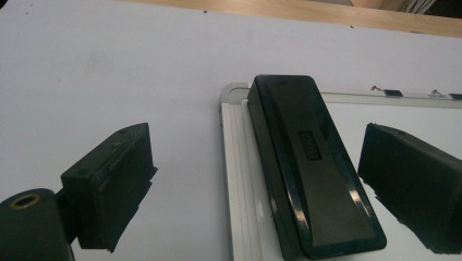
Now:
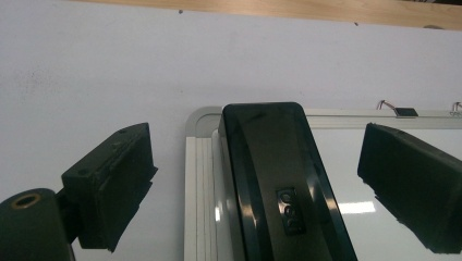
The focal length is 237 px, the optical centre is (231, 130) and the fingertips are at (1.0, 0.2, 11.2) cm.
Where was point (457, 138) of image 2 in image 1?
[434, 114]
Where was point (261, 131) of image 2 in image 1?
[285, 93]
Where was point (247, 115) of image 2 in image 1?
[273, 82]
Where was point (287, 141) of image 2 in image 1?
[305, 101]
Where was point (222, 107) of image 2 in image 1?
[253, 77]
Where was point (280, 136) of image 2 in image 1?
[299, 98]
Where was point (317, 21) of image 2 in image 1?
[319, 23]
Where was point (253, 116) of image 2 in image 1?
[278, 83]
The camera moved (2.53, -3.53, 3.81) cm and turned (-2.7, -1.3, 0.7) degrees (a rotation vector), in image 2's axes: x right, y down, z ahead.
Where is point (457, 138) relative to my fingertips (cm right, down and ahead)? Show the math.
In image 1: (434, 114)
Lens distortion: small
With the camera's turn undone = (434, 114) rotated by (2.7, 1.3, -0.7) degrees = (444, 100)
Parallax in y = 100 - 138 = -38 px
Pixels from centre = 100 - 130 = -30 px
Depth = (focal length · move down - pixels from centre · move ahead) / parallax = (237 · (-3.53) - (-30) · 3.81) / (-38) = (-836.61 - (-114.3)) / (-38) = -722.31 / (-38) = 19.0 cm
Right of the camera ≈ 18.3 cm
Down from the camera ≈ 0.6 cm
From the fingertips = (right, down, depth) - fingertips = (18.3, 0.6, 19.0) - (1.0, 0.2, 11.2) = (17.3, 0.4, 7.8) cm
Between the fingers? no
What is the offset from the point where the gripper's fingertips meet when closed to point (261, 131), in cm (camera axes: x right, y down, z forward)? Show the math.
In image 1: (285, 93)
Lens distortion: small
With the camera's turn undone = (285, 93) rotated by (2.7, 1.3, -0.7) degrees = (291, 81)
Parallax in y = 81 - 131 = -50 px
Pixels from centre = 81 - 130 = -49 px
Depth = (focal length · move down - pixels from centre · move ahead) / parallax = (237 · (-3.53) - (-49) · 3.81) / (-50) = (-836.61 - (-186.69)) / (-50) = -649.92 / (-50) = 13.0 cm
Right of the camera = (x - centre x) · depth / focal length = (261 - 231) · 13.0 / 237 = 1.6 cm
Down from the camera = (y - centre y) · depth / focal length = (131 - 130) · 13.0 / 237 = 0.1 cm
From the fingertips = (right, down, depth) - fingertips = (1.6, 0.1, 13.0) - (1.0, 0.2, 11.2) = (0.6, -0.1, 1.8) cm
Between the fingers? no
